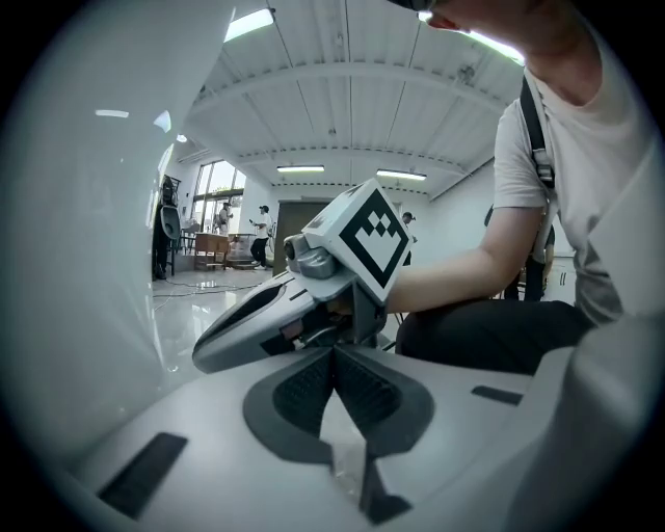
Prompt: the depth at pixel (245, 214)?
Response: 4539 millimeters

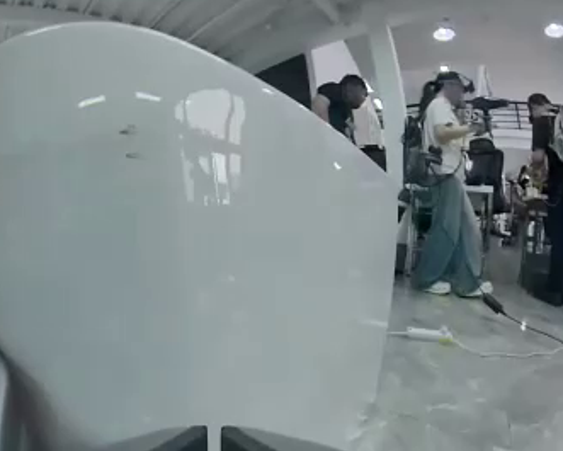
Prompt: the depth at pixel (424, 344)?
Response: 957 millimeters

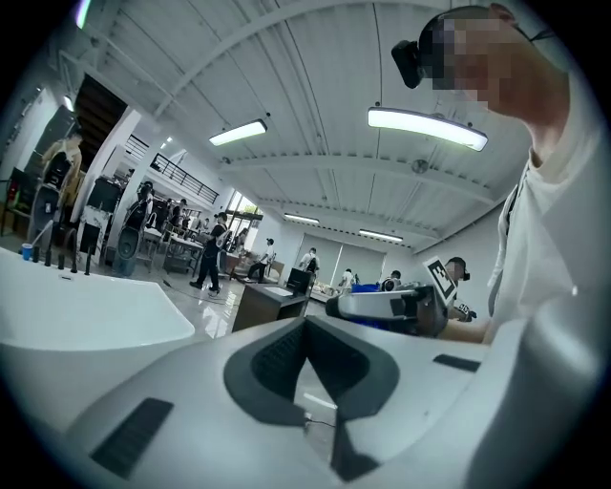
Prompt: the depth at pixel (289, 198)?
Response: 4166 millimeters

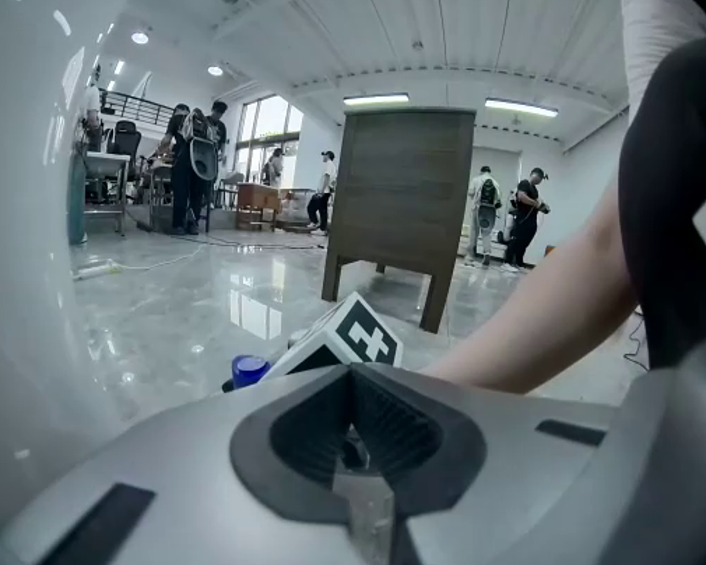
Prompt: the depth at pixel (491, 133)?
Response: 3412 millimeters

